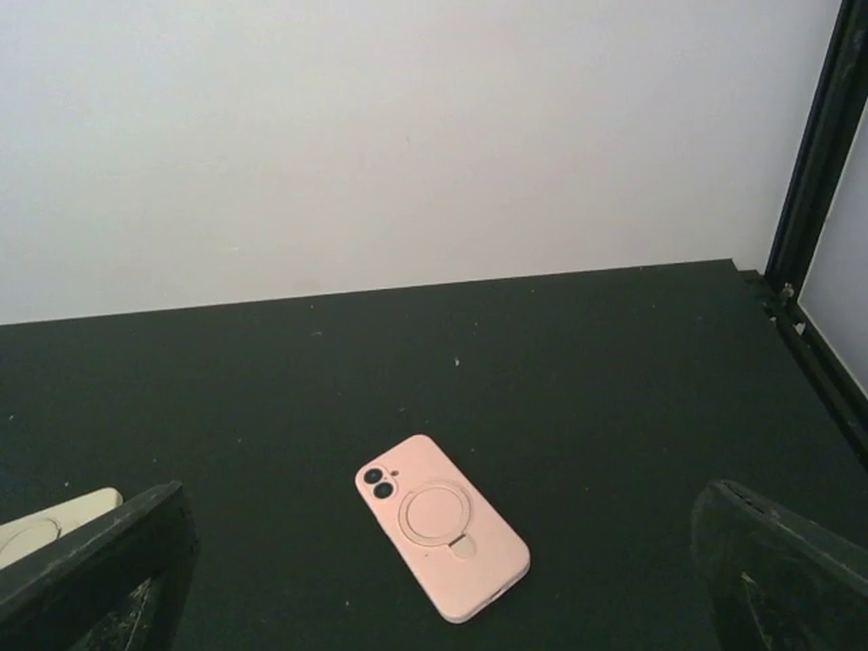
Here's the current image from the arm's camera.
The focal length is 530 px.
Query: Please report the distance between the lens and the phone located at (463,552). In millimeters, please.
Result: Somewhere near 378 millimeters.
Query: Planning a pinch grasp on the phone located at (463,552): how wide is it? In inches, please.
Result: roughly 2.9 inches
